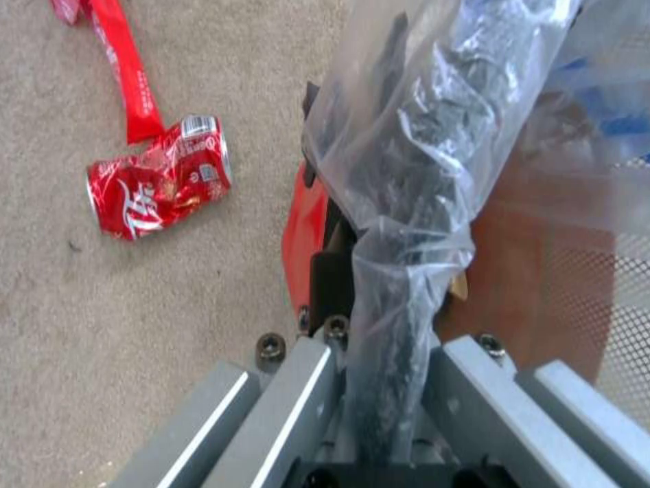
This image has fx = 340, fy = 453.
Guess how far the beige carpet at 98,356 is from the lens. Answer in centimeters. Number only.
32.2

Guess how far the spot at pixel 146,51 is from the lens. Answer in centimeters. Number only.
34.4

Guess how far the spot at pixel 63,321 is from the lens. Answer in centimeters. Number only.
31.5

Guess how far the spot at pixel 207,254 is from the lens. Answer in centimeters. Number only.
35.6

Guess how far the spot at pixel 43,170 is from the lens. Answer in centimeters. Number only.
31.4

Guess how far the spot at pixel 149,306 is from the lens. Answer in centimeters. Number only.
33.7

